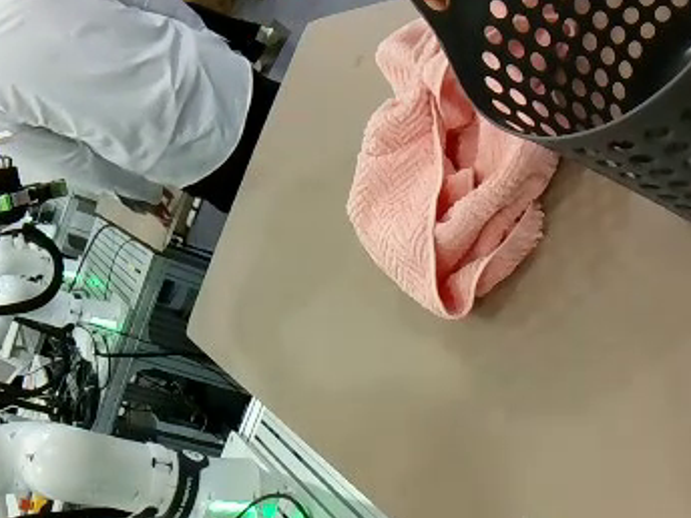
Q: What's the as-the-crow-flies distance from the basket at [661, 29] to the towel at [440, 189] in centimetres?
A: Around 25.1cm.
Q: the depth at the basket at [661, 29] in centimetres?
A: Around 53.2cm.
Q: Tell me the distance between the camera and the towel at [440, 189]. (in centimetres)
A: Around 67.3cm.
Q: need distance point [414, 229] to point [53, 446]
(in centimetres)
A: Around 60.9cm.
